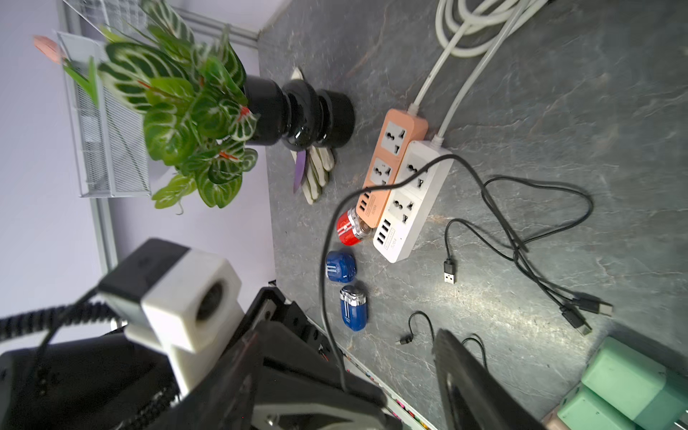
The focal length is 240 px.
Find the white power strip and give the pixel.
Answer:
[409, 201]

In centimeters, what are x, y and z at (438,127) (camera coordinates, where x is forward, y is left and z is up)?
(30.0, -11.6, 9.5)

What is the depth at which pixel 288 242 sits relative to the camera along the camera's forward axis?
673mm

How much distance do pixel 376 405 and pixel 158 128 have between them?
27.3cm

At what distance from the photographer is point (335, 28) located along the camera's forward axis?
423mm

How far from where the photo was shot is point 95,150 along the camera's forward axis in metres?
0.51

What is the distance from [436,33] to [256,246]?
0.72 metres

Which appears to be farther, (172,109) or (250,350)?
(172,109)

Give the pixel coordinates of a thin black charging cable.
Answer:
(327, 242)

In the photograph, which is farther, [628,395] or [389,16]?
[389,16]

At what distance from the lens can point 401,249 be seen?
1.083 ft

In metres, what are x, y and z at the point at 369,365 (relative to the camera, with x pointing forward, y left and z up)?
(0.461, -0.047, -0.279)

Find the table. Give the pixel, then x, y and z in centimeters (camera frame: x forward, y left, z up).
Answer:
(588,313), at (21.5, -21.7, -8.7)

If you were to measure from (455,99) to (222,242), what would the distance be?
2.330 ft

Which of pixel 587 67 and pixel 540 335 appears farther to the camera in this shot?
pixel 540 335

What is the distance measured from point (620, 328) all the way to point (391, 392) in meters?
0.34

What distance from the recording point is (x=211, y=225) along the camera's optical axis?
0.71 m

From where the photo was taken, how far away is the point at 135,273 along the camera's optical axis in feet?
0.33

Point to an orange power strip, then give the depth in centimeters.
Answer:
(391, 164), 32.4 centimeters

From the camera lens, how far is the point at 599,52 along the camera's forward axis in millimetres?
190

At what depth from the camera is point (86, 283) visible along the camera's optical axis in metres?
0.56
